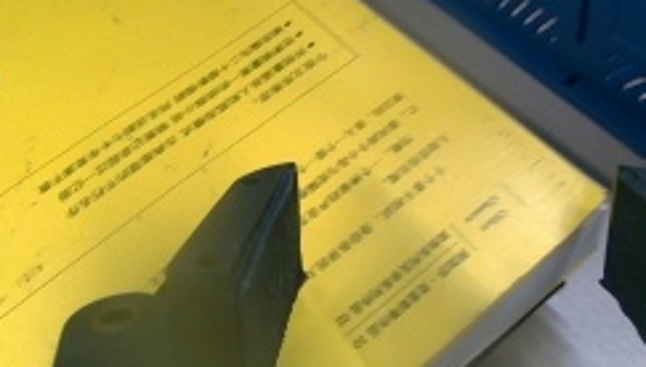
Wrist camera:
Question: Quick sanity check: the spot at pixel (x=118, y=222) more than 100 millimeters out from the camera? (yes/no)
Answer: yes

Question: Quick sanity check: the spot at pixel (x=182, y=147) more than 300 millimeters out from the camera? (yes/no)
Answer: no

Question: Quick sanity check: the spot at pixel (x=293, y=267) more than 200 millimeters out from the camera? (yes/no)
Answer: no

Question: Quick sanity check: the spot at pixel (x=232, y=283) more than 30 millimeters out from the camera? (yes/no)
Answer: yes

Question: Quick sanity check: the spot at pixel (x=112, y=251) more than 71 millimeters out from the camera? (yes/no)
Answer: yes

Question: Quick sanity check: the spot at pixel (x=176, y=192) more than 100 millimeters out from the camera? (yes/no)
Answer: yes

